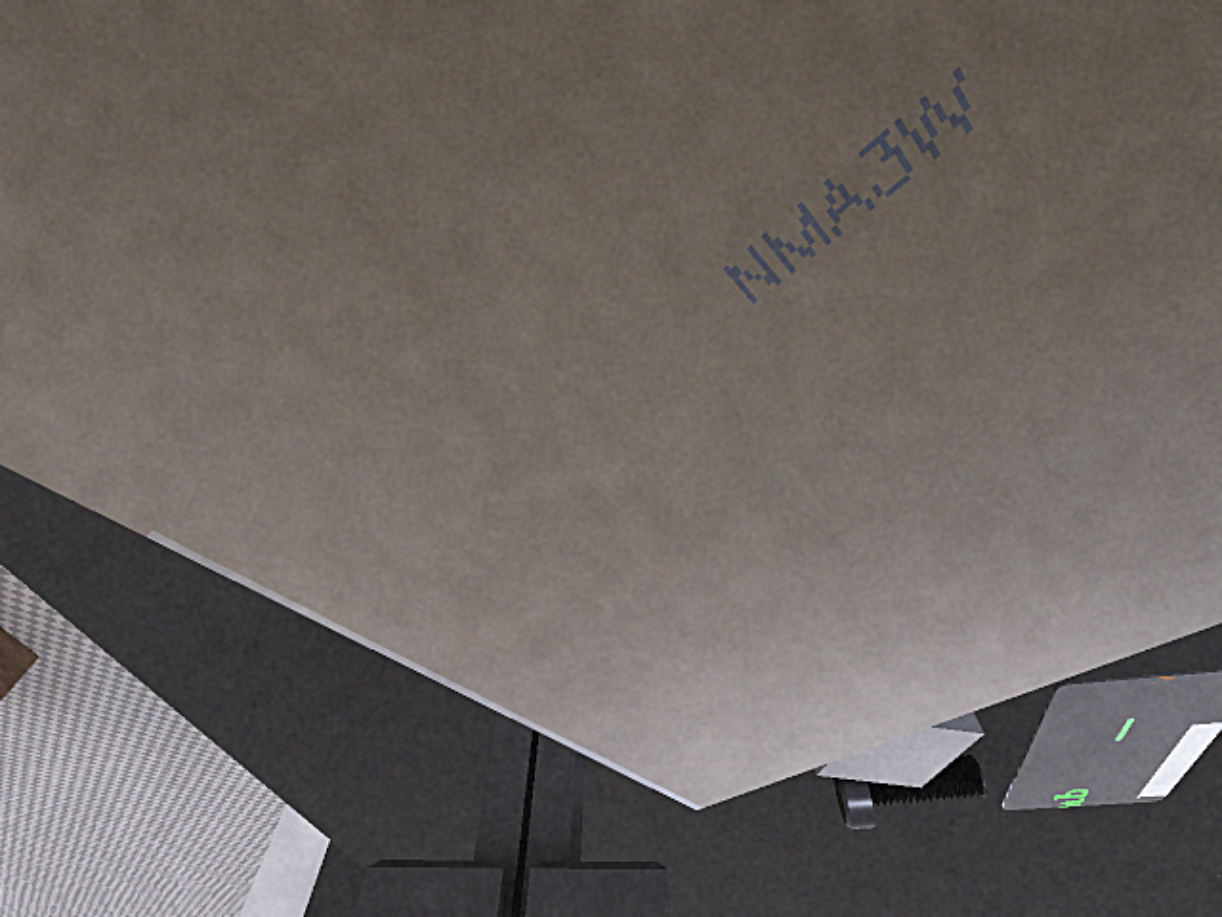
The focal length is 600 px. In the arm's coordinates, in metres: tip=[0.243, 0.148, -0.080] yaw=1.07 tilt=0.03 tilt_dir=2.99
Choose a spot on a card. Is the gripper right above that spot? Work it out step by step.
Card: at (1117, 740)
Going straight down, the gripper lands at: (569, 492)
Error right in the image ≈ 0.169 m
Error up in the image ≈ -0.104 m
Image right, in the arm's axes = (cos(yaw), sin(yaw)) = (cos(1.07), sin(1.07)) = (0.480, 0.877)
Image up, in the arm's axes = (-sin(yaw), cos(yaw)) = (-0.877, 0.480)
Move = error right × image right + error up × image up = 0.169 × (0.480, 0.877) + (-0.104) × (-0.877, 0.480) = (0.172, 0.098) m
Goal = tip + move = (0.243, 0.148) + (0.172, 0.098) = (0.415, 0.246) m
Distance to move = √(0.172² + 0.098²) = 0.198 m
Lined up (within 0.02 m)? 0.198 ≥ 0.02, so no
